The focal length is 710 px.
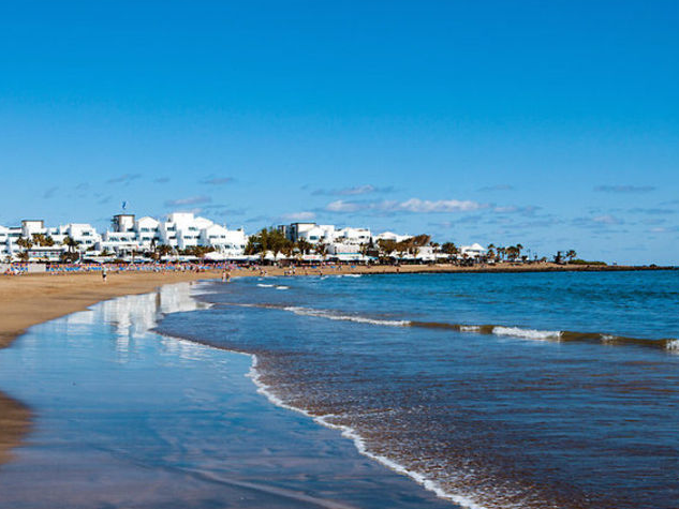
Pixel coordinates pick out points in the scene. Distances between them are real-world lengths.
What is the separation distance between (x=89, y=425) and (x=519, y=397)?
18.9 feet

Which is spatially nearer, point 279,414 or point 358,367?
point 279,414

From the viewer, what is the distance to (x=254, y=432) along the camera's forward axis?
762 cm

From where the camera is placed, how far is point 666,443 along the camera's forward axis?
286 inches

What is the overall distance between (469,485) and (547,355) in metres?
10.2

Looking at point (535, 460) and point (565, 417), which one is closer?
point (535, 460)

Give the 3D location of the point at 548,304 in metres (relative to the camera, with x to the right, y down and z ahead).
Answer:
(11.51, 2.79, 39.30)

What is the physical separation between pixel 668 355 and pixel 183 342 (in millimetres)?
11237

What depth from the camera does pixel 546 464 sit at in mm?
6439

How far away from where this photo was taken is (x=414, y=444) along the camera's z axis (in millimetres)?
7227

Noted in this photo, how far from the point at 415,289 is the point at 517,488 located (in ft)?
191

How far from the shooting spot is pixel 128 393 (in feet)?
32.1

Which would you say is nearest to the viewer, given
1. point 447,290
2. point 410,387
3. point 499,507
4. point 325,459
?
point 499,507

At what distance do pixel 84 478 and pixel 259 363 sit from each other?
8089mm

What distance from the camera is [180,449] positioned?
6742 mm

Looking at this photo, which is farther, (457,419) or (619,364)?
(619,364)

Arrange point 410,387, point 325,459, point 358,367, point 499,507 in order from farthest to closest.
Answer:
point 358,367
point 410,387
point 325,459
point 499,507

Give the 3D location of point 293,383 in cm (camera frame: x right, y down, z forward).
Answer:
(-74, 208, 1133)

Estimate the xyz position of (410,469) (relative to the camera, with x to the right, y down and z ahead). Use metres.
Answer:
(0.62, 1.90, 6.21)

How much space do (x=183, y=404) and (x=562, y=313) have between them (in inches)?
1015

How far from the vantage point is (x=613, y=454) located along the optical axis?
22.2 ft

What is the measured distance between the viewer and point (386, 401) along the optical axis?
9.67 metres

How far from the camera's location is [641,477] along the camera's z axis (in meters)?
6.01
